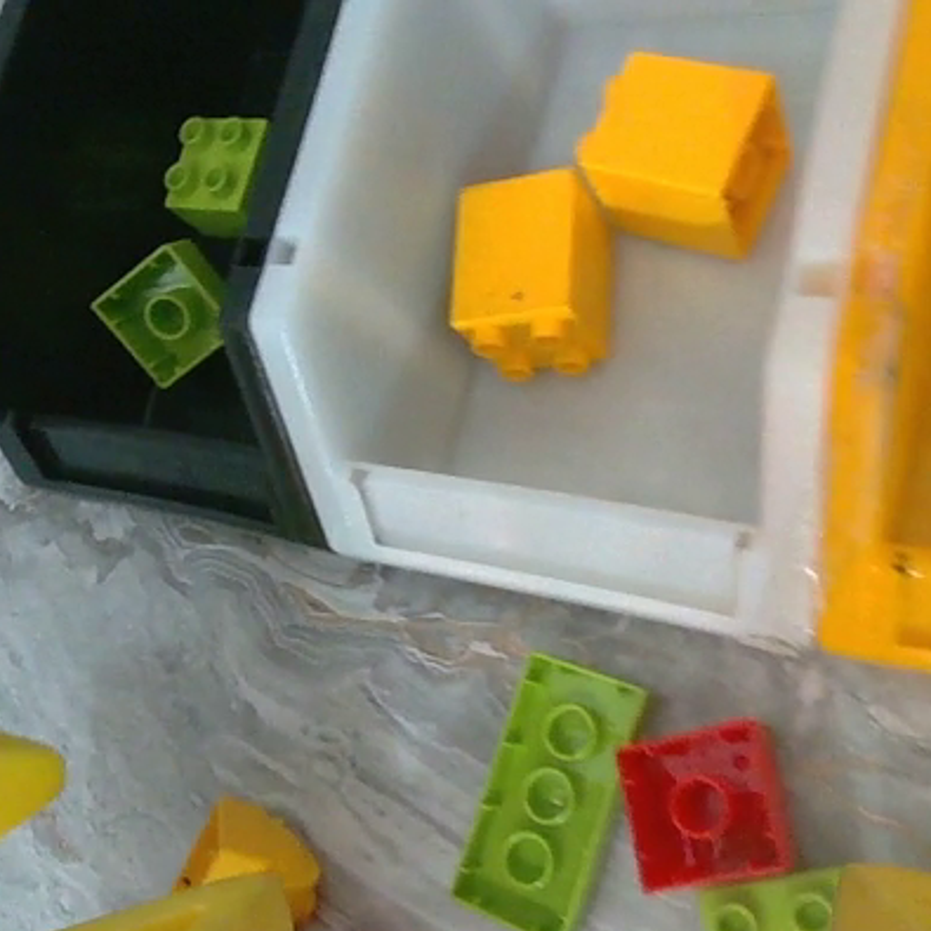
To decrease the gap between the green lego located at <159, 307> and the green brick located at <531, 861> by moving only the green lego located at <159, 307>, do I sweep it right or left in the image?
Right
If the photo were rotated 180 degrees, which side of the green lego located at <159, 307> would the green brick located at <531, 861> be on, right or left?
Left
